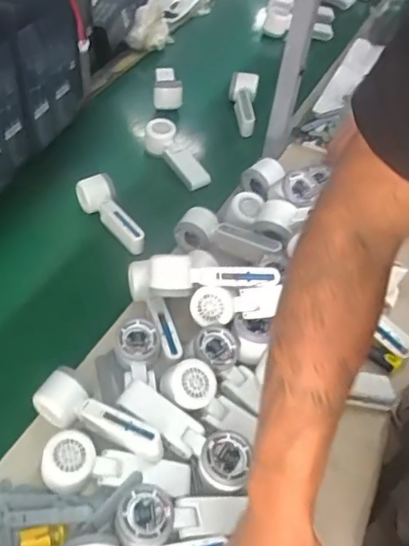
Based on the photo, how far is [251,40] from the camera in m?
1.441

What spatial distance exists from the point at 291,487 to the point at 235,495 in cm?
16.8

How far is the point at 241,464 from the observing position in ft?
1.961

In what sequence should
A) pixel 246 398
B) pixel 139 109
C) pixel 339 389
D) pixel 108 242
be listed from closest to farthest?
pixel 339 389
pixel 246 398
pixel 108 242
pixel 139 109

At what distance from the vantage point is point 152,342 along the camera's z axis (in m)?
0.679

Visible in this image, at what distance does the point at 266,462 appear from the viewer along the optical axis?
453 millimetres

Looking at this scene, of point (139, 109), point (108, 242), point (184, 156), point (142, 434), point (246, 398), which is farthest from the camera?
point (139, 109)

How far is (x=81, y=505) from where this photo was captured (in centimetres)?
56.9

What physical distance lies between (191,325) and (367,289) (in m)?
0.358

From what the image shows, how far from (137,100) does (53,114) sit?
28.3 cm

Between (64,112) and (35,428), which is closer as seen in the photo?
(35,428)

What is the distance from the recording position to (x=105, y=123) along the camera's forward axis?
3.779 ft

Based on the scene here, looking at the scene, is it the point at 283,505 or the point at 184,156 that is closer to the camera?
the point at 283,505

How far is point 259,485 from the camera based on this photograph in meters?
0.455

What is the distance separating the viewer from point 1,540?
538 mm

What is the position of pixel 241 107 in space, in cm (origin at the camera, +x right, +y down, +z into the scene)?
(7.0, -33.6, 109.1)

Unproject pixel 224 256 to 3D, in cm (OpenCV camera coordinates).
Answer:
(2.7, -2.7, 84.9)

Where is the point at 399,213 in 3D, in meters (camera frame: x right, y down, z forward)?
(0.126, -0.040, 0.376)

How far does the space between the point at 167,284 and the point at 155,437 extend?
0.670 feet

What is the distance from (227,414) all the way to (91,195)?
0.435 meters

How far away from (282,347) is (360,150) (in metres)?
0.164

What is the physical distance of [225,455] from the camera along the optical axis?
0.601 meters

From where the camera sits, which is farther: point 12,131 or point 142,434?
point 12,131
